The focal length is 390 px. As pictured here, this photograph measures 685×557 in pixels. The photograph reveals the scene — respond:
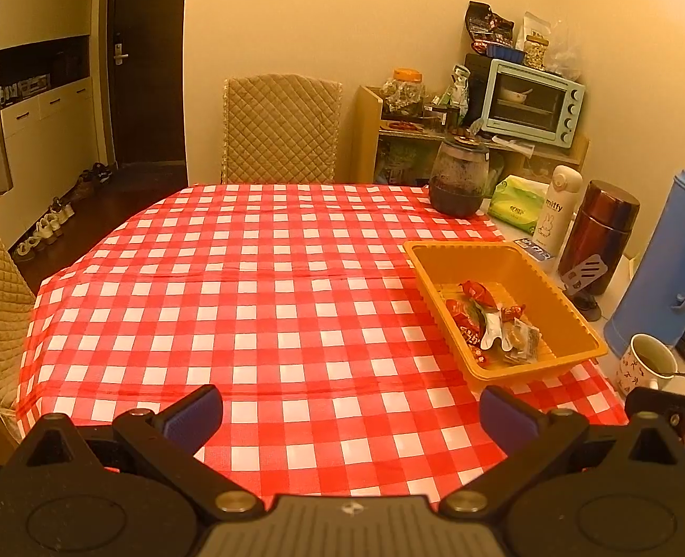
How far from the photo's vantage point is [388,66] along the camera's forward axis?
1.463m

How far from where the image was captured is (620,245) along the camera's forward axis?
581 mm

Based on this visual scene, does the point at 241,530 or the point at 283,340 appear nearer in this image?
the point at 241,530

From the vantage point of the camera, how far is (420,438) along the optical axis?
383mm

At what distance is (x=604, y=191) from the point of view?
1.874ft

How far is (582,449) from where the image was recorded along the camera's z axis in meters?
0.076

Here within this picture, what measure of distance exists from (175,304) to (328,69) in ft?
4.255

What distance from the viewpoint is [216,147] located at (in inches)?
61.91

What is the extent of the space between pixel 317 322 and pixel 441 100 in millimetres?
1334

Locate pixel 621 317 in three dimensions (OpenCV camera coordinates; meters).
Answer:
(0.440, 0.059, 0.507)

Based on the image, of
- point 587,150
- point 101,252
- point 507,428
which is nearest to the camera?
point 507,428

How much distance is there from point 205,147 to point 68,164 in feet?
5.349

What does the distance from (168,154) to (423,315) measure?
3.123 m

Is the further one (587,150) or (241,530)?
(587,150)

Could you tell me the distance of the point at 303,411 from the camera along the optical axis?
40.2 centimetres

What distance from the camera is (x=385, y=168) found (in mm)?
1629

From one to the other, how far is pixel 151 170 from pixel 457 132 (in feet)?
8.397

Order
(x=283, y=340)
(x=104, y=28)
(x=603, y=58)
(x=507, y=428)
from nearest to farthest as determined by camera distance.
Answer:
(x=507, y=428), (x=283, y=340), (x=603, y=58), (x=104, y=28)

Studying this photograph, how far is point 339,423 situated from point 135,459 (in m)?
0.340

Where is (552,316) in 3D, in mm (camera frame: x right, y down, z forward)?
(306, 53, 514)

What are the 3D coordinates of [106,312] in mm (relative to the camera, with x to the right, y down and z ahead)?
(-339, 46, 493)

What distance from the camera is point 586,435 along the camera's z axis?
3.04 inches

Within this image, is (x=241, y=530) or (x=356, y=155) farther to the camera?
(x=356, y=155)
